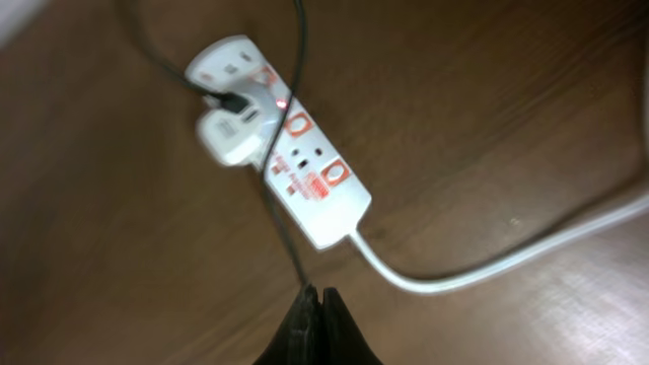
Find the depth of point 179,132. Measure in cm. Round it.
Approx. 33 cm.
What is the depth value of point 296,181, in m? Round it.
Approx. 0.29 m.
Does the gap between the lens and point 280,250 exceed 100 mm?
Yes.
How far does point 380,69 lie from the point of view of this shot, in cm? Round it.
Approx. 31 cm.
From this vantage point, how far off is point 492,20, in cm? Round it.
Approx. 30 cm.
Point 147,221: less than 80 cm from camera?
Yes.
